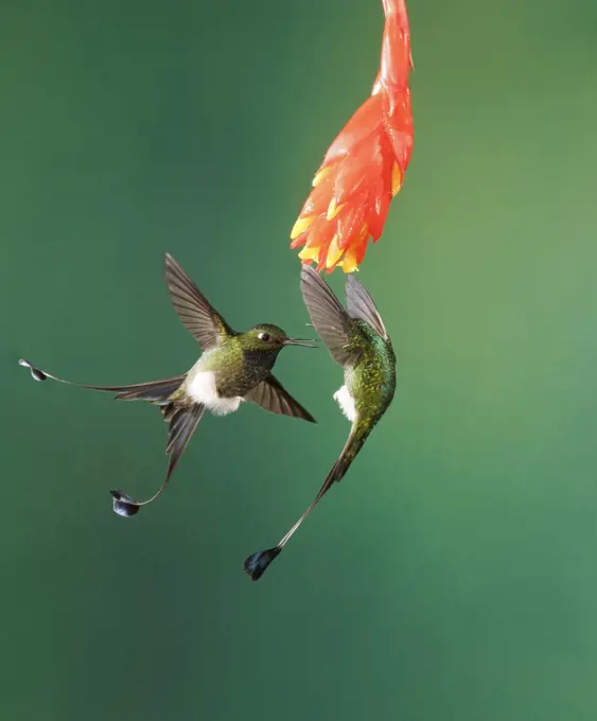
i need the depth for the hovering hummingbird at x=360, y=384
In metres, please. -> 0.508 m
